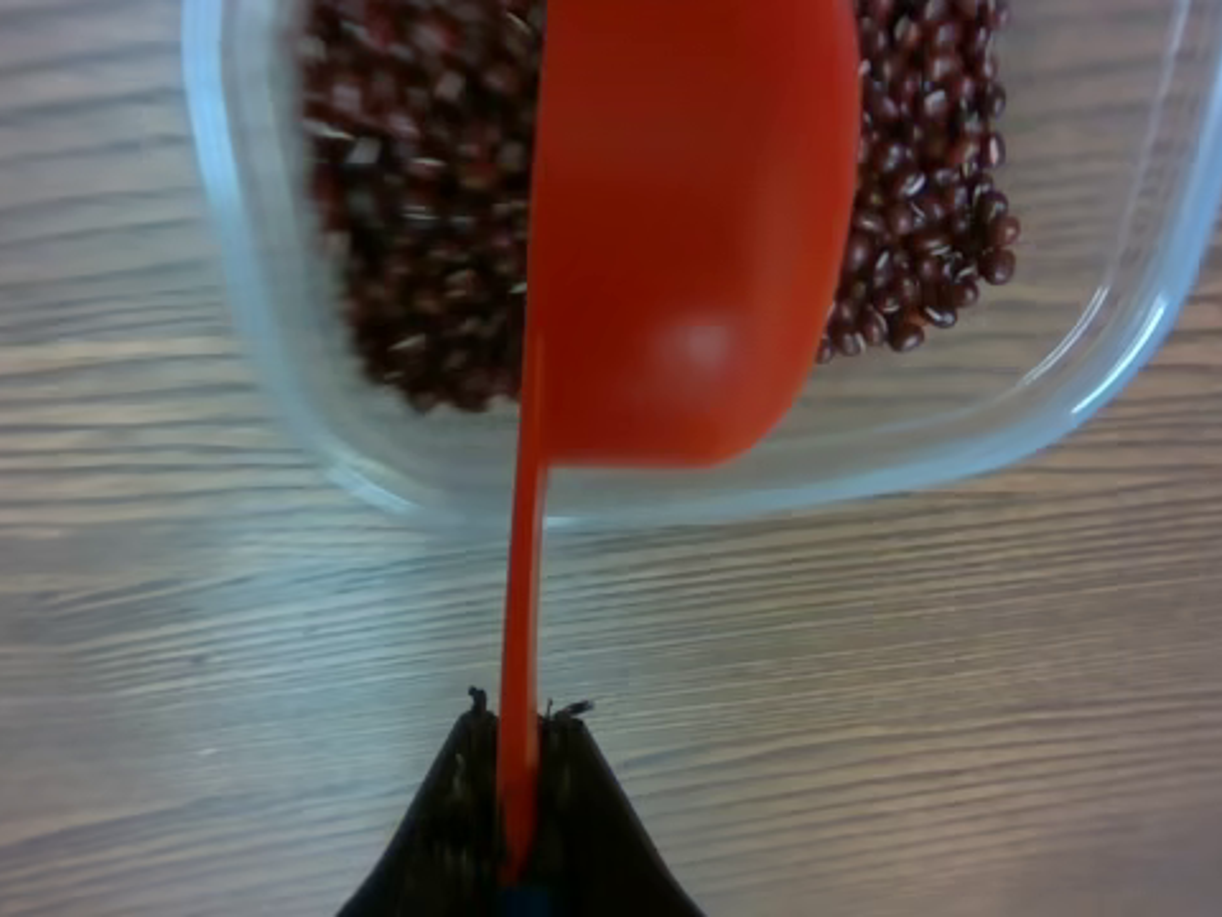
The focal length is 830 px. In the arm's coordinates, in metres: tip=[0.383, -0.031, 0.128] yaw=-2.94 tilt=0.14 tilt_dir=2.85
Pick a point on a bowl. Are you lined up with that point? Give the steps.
Bowl: pixel (1126, 72)
Where the gripper would land: (478, 345)
Error right in the image ≈ 0.156 m
Error up in the image ≈ 0.064 m
Image right, in the arm's axes = (cos(yaw), sin(yaw)) = (cos(-2.94), sin(-2.94)) = (-0.980, -0.200)
Image up, in the arm's axes = (-sin(yaw), cos(yaw)) = (0.200, -0.980)
Move = error right * image right + error up * image up = 0.156 * (-0.980, -0.200) + 0.064 * (0.200, -0.980) = (-0.140, -0.094) m
Goal = tip + move = (0.383, -0.031) + (-0.140, -0.094) = (0.243, -0.125) m
Length of the move = sqrt((-0.140)^2 + (-0.094)^2) = 0.169 m
Lined up (within 0.02 m)? 0.169 >= 0.02, so no
